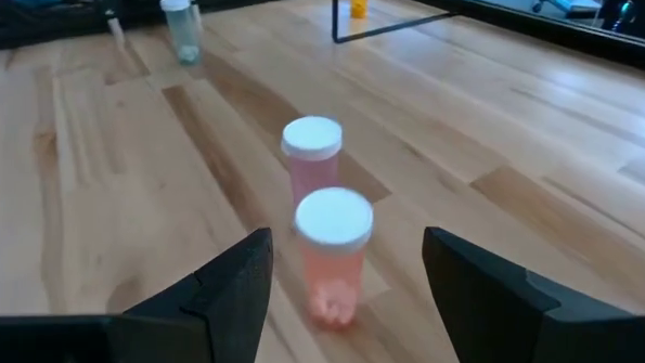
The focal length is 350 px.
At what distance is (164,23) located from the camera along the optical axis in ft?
1.608

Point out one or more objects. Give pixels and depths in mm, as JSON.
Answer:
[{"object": "red bottle", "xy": [334, 258], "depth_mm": 116}]

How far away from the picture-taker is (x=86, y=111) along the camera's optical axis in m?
0.304

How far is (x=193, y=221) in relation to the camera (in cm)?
20.2

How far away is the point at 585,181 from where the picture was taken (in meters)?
0.224

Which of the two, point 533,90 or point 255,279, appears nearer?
point 255,279

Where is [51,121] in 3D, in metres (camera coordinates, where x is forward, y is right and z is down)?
(0.290, -0.227, -0.050)

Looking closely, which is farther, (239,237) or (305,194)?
(239,237)

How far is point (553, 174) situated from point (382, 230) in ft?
0.416

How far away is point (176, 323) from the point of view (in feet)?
0.160

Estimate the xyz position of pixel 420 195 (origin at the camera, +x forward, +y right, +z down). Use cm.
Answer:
(21.6, 6.0, 0.9)

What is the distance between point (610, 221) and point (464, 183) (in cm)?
8.0

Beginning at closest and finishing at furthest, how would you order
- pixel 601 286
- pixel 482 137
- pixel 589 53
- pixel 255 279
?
pixel 255 279 < pixel 601 286 < pixel 482 137 < pixel 589 53

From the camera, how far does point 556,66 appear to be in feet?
1.181

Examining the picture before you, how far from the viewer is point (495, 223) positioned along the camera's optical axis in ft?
0.649

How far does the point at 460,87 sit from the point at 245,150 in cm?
20.8

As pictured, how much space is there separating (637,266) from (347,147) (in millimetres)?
174

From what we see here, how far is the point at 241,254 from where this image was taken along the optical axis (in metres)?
0.085
